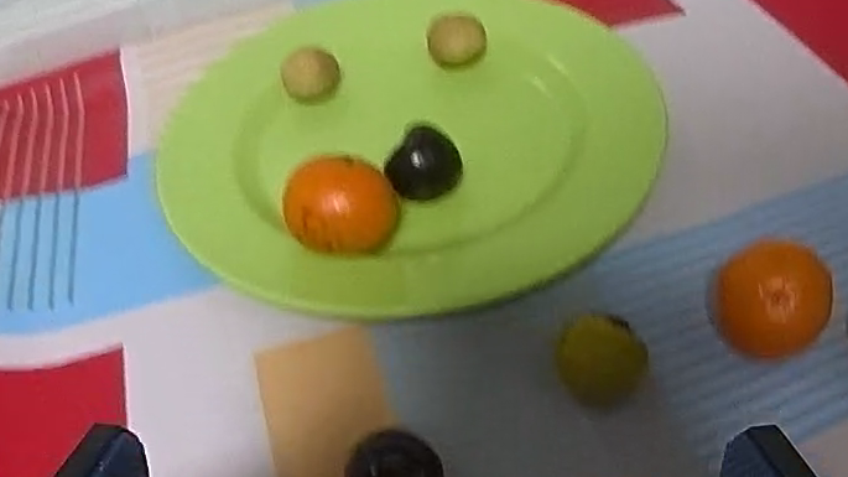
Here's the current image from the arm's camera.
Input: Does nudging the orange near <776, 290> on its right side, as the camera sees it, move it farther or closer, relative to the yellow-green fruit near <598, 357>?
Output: Closer
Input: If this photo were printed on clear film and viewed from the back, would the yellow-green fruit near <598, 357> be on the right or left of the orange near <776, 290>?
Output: Right
